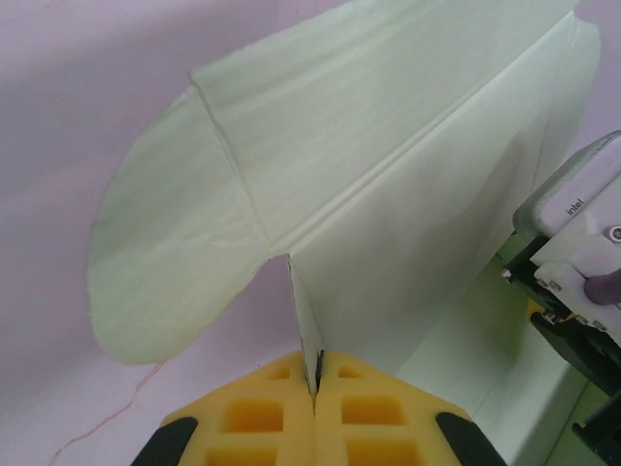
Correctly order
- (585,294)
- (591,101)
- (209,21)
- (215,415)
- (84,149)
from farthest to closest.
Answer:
(591,101), (209,21), (84,149), (585,294), (215,415)

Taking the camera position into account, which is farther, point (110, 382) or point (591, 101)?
point (591, 101)

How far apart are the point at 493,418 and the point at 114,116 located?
266 millimetres

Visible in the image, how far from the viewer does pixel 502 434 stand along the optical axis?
201 millimetres

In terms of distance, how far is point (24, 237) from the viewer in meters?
0.181

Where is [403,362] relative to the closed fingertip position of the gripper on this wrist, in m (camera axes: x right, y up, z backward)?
(0.047, -0.033, -0.105)

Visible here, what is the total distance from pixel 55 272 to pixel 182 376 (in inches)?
3.07

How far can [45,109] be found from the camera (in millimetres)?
205

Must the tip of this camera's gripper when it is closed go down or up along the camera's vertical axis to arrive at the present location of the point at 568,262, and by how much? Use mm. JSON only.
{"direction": "up", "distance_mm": 26}

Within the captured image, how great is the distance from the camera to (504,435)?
7.91 inches

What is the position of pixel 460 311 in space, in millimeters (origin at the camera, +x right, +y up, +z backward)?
(86, -45, -220)

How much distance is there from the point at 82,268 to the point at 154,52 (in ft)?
0.453

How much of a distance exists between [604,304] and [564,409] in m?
0.138

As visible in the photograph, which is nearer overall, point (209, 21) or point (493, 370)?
point (493, 370)

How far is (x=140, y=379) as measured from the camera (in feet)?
0.567

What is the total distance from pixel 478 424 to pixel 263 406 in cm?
17.5

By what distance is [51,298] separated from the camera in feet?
0.575

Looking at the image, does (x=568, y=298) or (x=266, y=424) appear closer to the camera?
(x=266, y=424)

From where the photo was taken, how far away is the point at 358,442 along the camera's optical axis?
2.27 inches

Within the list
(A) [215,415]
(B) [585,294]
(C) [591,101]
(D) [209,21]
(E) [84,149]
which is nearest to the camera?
(A) [215,415]

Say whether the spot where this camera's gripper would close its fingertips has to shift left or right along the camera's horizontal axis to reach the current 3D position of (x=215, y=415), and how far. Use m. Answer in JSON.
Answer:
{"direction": "left", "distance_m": 0.018}

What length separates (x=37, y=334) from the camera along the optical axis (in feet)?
0.555

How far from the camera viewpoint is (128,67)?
0.225 m

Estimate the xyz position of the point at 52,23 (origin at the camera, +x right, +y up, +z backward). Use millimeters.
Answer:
(-152, 123, -223)

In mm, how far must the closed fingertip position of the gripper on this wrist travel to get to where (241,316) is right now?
106

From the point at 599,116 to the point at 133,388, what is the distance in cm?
38.4

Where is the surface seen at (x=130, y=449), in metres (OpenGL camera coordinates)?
(-0.078, -0.093, -0.163)
